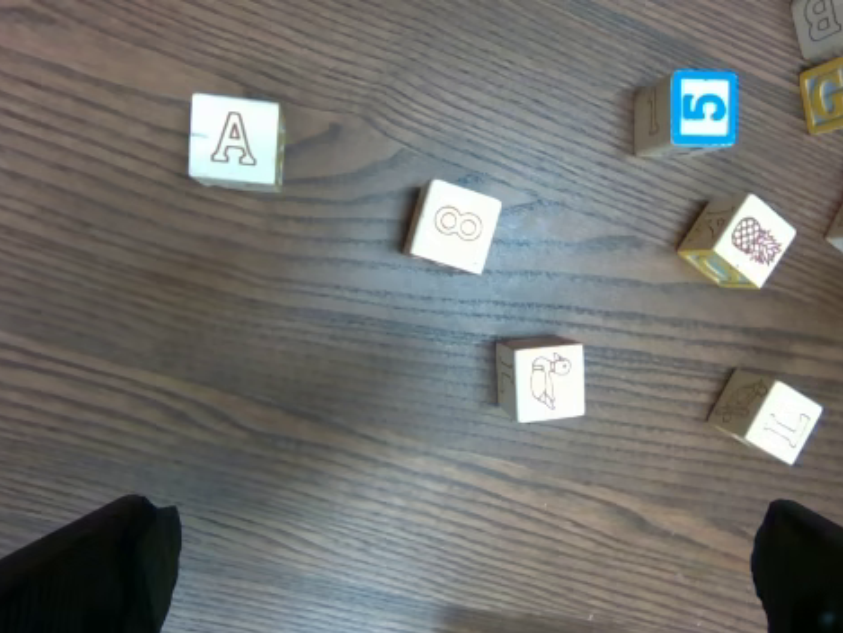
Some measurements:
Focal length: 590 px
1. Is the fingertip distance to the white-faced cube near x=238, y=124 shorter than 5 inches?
No
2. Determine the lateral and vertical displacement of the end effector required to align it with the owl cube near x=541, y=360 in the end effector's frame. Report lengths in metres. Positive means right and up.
[0.039, -0.045]
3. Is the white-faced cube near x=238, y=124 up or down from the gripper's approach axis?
up
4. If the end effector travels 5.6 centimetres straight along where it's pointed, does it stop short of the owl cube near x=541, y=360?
Yes
